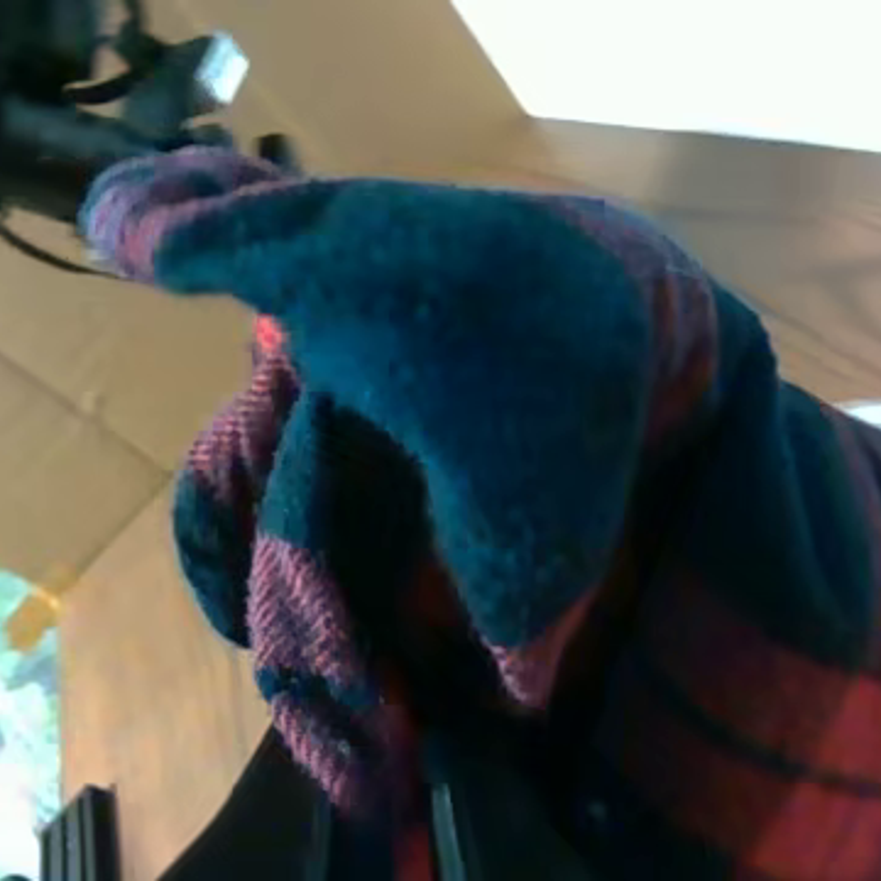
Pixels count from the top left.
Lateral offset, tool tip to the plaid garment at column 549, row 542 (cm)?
1.6 centimetres right.

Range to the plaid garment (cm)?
7.4 centimetres.

